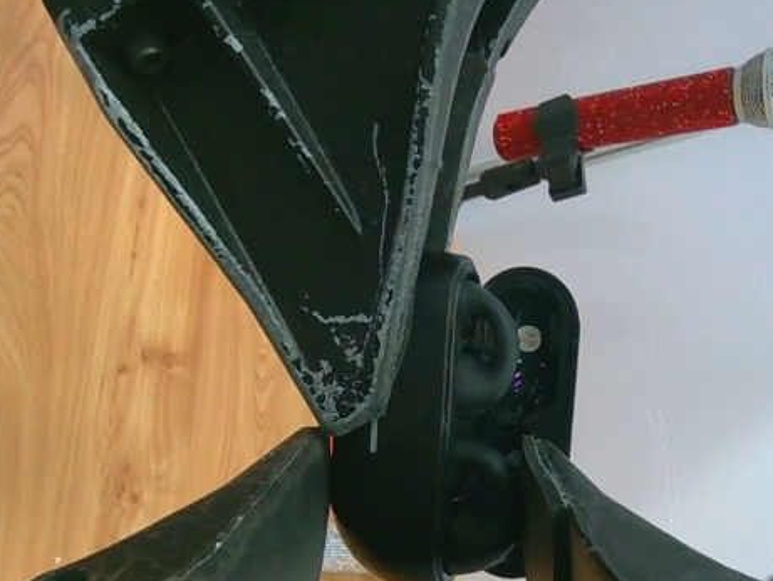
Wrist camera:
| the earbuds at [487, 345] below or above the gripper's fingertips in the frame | above |
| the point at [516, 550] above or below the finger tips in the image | below |
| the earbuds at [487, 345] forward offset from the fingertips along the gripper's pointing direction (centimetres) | 1 |
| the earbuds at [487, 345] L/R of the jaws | right |
